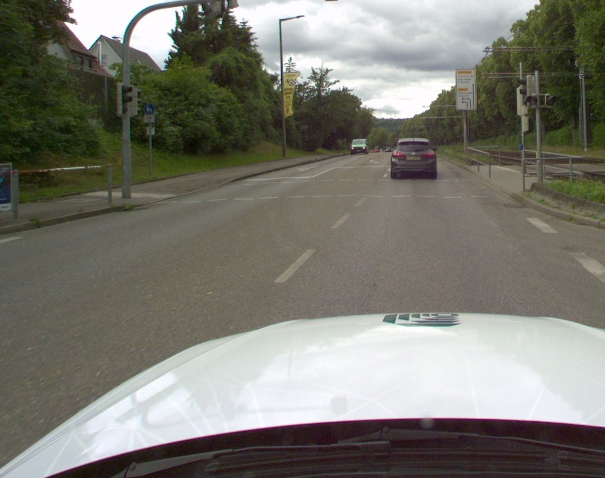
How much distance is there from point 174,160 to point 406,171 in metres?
11.5

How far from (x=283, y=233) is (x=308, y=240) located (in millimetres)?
717

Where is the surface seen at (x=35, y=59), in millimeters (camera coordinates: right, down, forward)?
(-7919, -5514, 15619)

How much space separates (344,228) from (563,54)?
109 ft

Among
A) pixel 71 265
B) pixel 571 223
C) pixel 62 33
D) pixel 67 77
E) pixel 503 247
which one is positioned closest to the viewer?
pixel 503 247

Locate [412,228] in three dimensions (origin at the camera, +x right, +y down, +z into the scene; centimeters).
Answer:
(185, -14, 770)

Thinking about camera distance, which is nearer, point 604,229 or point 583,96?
point 604,229

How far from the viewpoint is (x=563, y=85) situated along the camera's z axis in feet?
107

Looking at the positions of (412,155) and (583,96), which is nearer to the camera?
(412,155)

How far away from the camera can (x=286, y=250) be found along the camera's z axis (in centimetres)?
675

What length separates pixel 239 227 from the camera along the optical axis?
8.73 metres

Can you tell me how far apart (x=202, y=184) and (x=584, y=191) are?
1361 cm

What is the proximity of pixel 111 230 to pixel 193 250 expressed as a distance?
2.86 m

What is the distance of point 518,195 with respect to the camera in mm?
10797

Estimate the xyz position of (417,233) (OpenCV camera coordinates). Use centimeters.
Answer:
(186, -5, 739)

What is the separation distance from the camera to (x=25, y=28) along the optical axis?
42.9 feet

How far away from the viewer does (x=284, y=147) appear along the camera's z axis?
4439 cm

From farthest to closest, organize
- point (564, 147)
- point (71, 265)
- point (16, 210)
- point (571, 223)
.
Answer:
point (564, 147) > point (16, 210) > point (571, 223) > point (71, 265)

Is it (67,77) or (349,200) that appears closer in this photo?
(349,200)

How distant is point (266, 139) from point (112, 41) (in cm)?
2446

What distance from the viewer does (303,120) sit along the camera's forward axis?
5104 cm

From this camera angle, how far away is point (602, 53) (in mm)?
22975

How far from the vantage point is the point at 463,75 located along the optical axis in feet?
83.7
